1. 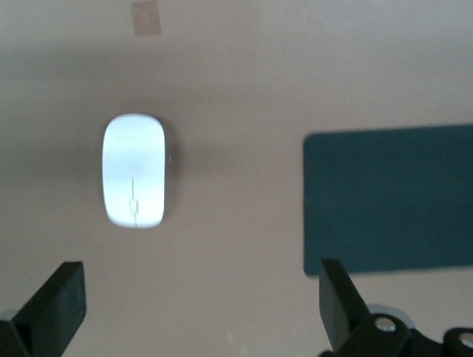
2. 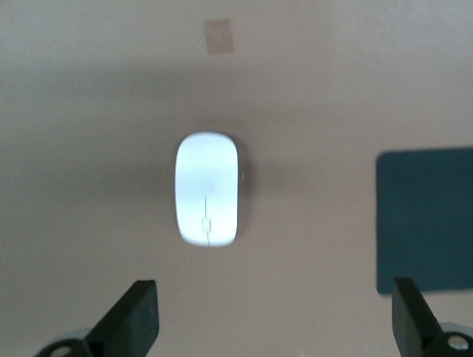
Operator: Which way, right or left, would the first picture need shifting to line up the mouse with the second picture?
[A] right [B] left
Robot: A
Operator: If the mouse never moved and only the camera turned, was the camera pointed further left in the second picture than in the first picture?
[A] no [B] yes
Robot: B
